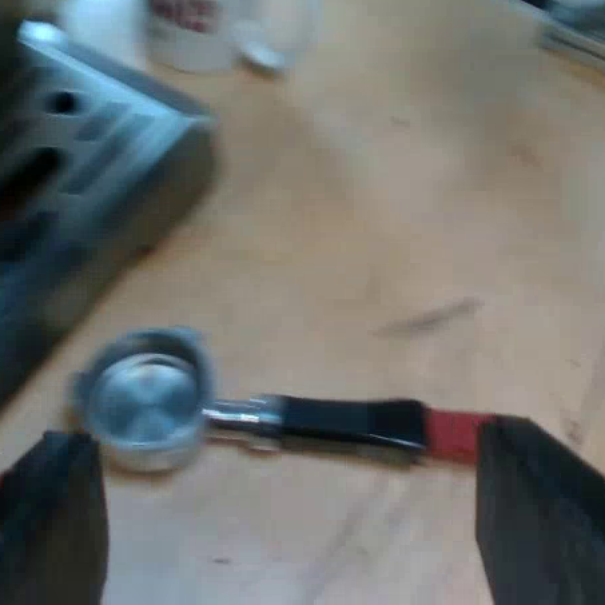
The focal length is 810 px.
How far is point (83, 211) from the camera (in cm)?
38.2
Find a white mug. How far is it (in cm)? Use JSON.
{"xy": [205, 20], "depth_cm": 50.3}
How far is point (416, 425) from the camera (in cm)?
38.0
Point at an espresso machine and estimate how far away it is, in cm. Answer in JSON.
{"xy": [12, 164], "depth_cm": 39.2}
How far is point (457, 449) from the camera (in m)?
0.38
